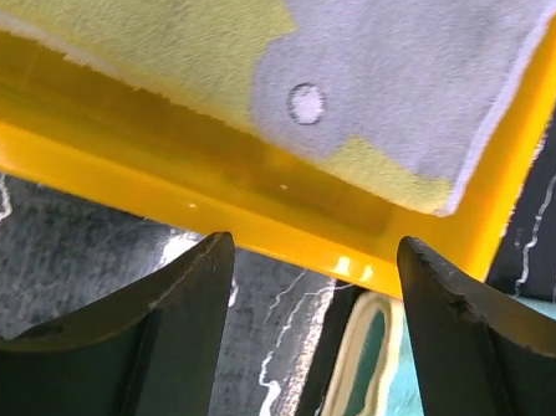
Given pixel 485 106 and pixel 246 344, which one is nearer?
pixel 485 106

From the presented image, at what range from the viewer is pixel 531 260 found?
0.301 meters

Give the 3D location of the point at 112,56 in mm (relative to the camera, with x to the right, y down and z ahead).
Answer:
(-48, -44, 144)

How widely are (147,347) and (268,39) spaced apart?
11.1cm

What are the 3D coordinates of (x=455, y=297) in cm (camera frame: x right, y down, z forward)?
(3.5, 1.8, 9.3)

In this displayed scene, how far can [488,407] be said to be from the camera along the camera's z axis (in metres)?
0.071

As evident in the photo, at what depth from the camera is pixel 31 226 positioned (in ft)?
0.633

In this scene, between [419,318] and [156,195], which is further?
[156,195]

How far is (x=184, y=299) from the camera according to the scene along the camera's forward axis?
0.337ft

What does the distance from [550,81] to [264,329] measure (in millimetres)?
172

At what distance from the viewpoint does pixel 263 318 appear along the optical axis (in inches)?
9.36

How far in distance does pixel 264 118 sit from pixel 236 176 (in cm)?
5.3

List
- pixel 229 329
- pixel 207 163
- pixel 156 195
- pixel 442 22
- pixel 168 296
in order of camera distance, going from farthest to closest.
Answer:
pixel 229 329, pixel 207 163, pixel 442 22, pixel 156 195, pixel 168 296

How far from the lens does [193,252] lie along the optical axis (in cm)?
12.7

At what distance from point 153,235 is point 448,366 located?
14.6 cm

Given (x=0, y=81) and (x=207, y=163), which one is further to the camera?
(x=207, y=163)

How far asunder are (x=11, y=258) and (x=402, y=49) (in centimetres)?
16.7

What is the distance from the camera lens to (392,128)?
176 millimetres

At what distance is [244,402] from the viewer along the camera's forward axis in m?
0.244

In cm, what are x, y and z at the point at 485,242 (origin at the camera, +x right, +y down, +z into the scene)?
(8.7, 1.5, 19.6)

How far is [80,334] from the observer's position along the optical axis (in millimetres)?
75

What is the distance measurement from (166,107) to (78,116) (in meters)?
0.032

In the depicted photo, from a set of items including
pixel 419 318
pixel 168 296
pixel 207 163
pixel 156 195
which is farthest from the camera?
pixel 207 163
